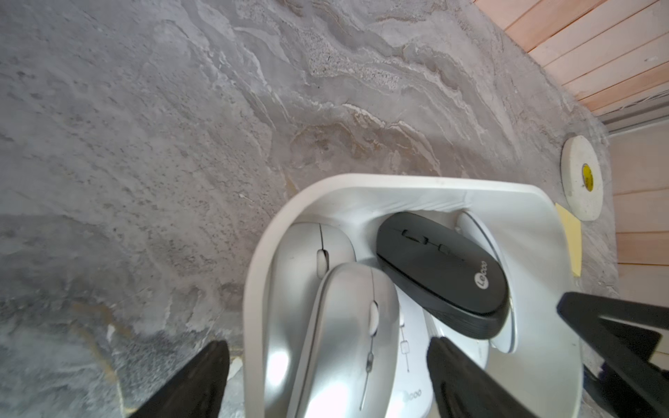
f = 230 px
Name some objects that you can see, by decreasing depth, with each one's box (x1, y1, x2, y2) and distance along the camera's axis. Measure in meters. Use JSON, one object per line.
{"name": "white tape roll", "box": [561, 136, 603, 221], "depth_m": 0.347}
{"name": "yellow sticky note", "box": [555, 203, 582, 277], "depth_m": 0.320}
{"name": "black computer mouse", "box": [376, 212, 509, 339], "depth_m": 0.138}

